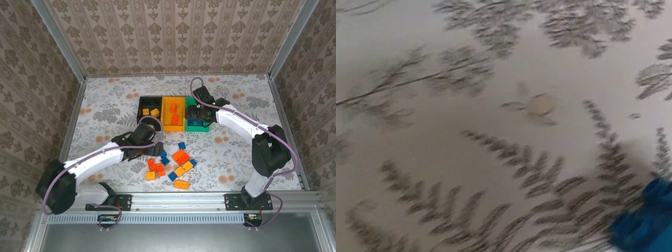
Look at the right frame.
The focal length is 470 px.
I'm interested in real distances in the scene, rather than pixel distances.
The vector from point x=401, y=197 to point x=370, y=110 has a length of 31mm.
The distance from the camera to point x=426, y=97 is 162mm.
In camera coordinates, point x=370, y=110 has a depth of 160mm.
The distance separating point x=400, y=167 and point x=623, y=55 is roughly 87mm.
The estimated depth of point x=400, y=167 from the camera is 159mm.
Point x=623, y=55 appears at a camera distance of 166mm.
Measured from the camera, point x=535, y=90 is 164mm away.
